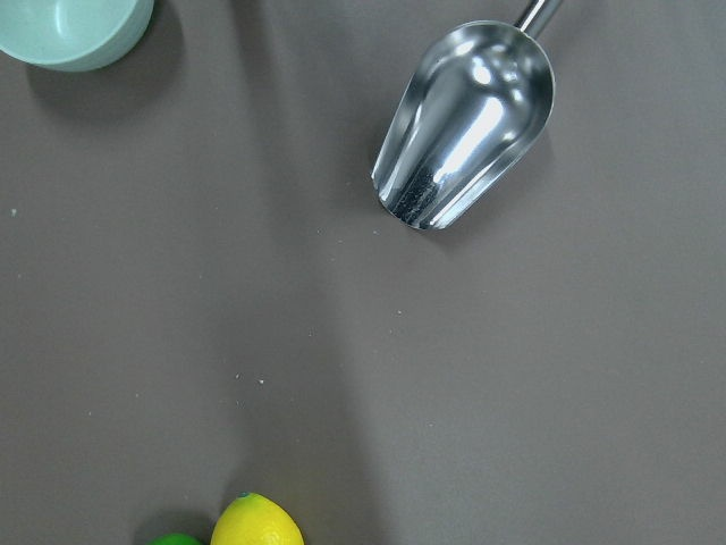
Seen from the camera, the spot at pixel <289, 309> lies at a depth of 40.3 centimeters.
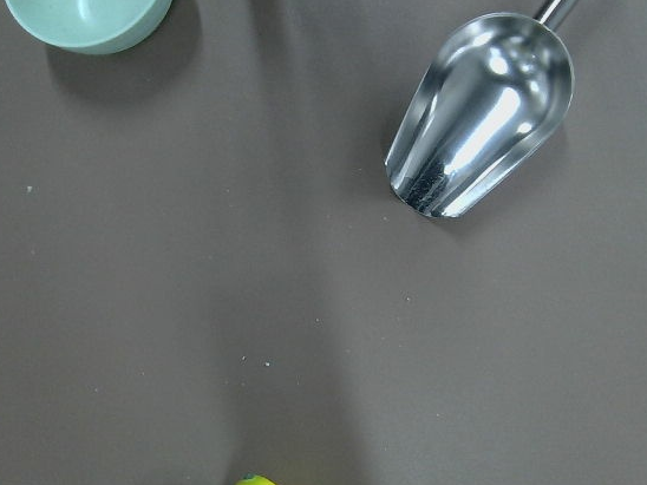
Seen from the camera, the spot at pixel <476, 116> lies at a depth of 38.7 centimeters.
